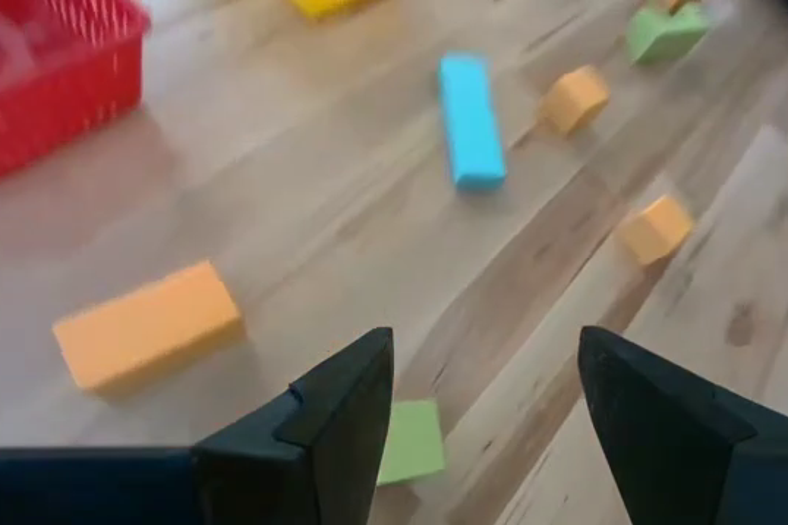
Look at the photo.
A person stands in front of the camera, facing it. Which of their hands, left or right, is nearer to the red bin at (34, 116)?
right
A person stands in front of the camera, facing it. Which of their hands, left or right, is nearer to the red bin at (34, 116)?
right
